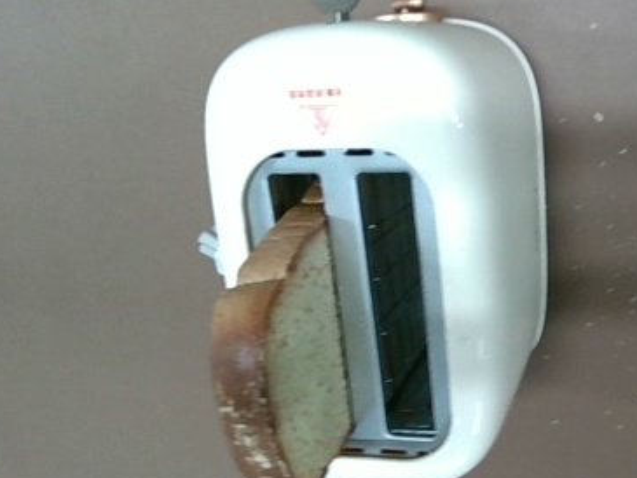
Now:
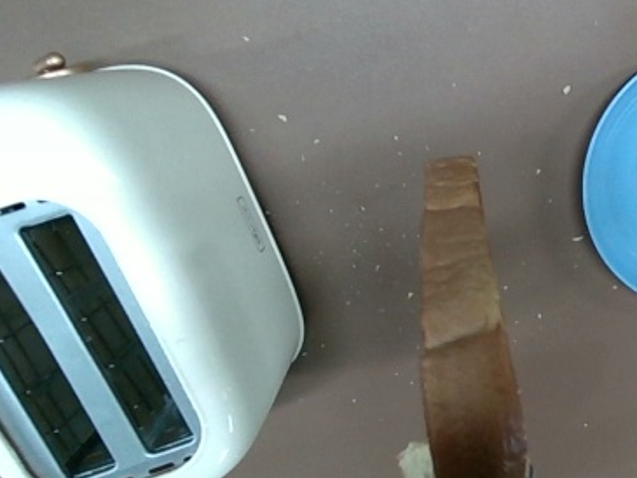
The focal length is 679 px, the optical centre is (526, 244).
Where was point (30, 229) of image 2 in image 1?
[366, 175]
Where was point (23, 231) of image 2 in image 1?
[360, 176]
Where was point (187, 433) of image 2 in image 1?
[429, 425]
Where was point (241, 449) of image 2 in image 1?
[478, 456]
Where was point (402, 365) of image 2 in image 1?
[617, 405]
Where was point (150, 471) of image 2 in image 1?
[382, 451]
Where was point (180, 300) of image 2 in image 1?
[480, 295]
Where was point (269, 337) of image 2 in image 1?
[523, 345]
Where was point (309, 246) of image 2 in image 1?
[572, 255]
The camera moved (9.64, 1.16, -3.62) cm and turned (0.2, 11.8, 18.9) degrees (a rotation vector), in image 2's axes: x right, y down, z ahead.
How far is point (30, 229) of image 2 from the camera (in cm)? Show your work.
In image 1: (366, 175)
Lens distortion: too large to triangulate
Estimated depth ~ 31.2 cm
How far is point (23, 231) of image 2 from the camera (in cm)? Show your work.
In image 1: (360, 176)
Lens distortion: too large to triangulate
Estimated depth ~ 31.0 cm
